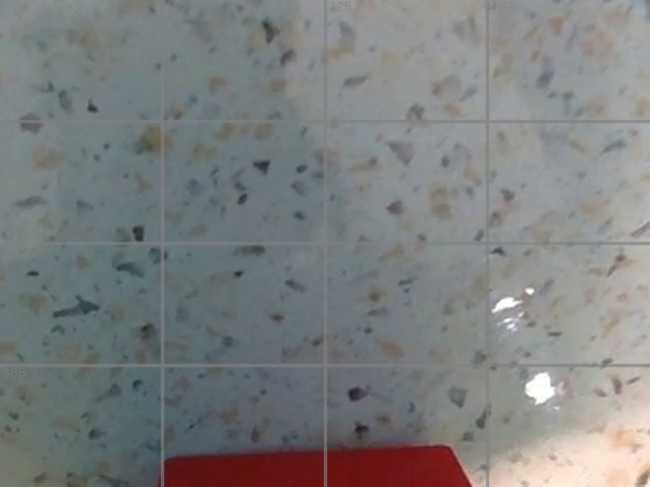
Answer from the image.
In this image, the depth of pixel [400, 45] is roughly 9.4 cm.
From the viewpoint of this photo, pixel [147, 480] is 9.8 cm away.
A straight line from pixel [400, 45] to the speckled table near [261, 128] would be 1.9 cm long.
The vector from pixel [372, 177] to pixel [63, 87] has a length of 3.8 cm.
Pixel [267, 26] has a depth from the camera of 9.0 cm.
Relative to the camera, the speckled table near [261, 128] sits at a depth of 9.3 cm.
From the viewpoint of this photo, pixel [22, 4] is 8.5 cm away.
